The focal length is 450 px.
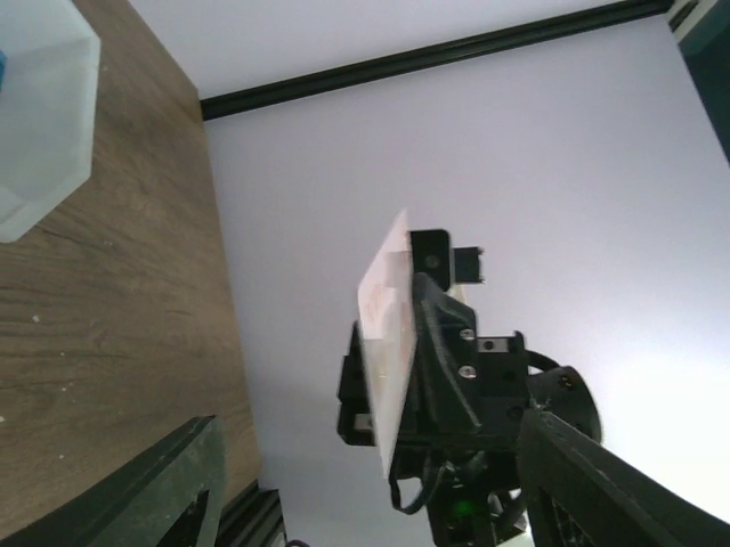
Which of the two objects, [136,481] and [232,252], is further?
[232,252]

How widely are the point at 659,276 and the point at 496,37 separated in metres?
0.552

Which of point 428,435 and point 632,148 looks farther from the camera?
point 632,148

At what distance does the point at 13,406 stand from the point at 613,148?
949 mm

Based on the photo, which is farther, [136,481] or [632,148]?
[632,148]

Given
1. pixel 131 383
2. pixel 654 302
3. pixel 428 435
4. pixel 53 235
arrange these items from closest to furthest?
pixel 428 435 < pixel 53 235 < pixel 131 383 < pixel 654 302

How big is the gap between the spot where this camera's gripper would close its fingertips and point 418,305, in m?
0.088

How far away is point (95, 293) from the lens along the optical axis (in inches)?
16.03

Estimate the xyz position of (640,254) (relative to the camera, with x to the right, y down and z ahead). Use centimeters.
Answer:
(49.0, -4.1, 80.2)

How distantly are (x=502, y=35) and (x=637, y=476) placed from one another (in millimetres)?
985

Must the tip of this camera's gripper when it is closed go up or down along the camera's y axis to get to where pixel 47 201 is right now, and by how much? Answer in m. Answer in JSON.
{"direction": "up", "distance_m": 0.085}

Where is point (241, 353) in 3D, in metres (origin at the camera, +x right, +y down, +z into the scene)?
(-0.217, 0.129, 0.755)

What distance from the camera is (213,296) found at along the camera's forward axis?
0.695 m

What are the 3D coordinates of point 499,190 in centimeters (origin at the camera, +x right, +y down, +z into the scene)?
(24.3, -16.3, 83.9)

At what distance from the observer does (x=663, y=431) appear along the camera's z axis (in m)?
0.746

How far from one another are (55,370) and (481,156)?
751 millimetres

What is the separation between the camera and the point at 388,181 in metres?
0.855

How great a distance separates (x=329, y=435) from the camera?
0.774 m

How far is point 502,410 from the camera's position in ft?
0.700

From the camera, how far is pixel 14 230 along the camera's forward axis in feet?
0.934

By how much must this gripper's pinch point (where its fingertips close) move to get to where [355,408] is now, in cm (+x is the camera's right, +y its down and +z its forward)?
(-0.8, 3.7, 15.0)

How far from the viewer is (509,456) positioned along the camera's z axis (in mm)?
314

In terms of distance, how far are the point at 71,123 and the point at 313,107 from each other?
0.631 metres

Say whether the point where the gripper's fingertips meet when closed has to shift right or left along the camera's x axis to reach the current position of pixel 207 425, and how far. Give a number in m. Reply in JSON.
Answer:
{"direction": "left", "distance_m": 0.033}

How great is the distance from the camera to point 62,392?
340 millimetres

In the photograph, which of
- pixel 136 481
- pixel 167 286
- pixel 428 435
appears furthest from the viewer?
pixel 167 286

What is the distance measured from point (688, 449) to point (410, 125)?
0.752 m
